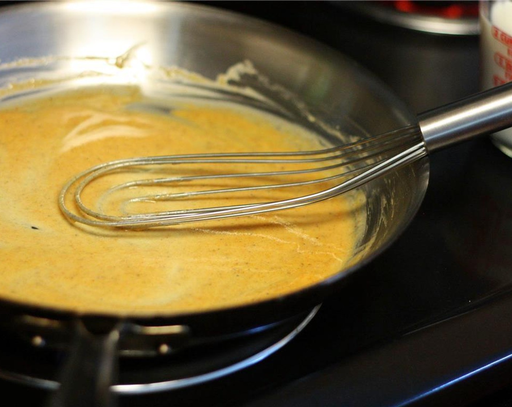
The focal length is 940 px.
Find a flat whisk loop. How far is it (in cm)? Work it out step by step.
Position in the image: (276, 180)
Opposite edges: (61, 205), (424, 154)
Size in the image = sqrt((424 - 61)**2 + (205 - 154)**2) = 367 px
Physical size ~ 16.0 cm
Depth = focal length * physical size / size in the image = 940 * 16.0 / 367 = 41.0 cm
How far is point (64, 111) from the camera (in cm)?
47.7
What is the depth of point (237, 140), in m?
0.471
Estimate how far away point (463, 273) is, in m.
0.384
